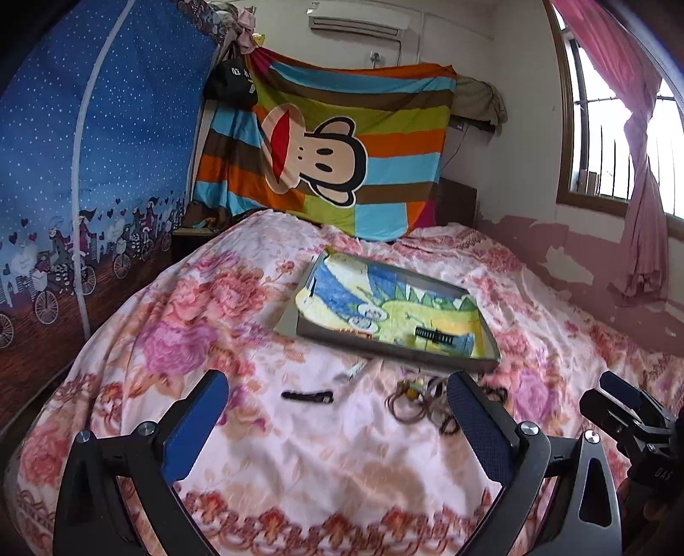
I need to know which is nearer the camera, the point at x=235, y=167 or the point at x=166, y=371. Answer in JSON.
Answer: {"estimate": "point at x=166, y=371"}
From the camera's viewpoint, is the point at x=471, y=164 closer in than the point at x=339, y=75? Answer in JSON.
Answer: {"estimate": false}
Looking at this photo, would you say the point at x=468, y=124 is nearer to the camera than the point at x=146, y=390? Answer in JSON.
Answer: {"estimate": false}
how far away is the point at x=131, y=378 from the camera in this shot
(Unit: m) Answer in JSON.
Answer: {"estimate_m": 0.20}
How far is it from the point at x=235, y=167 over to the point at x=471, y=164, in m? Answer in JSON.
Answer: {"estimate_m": 1.72}
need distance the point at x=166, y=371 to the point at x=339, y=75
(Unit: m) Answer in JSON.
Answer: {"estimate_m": 1.84}
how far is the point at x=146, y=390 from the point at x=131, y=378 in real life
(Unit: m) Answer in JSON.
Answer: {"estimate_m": 0.02}
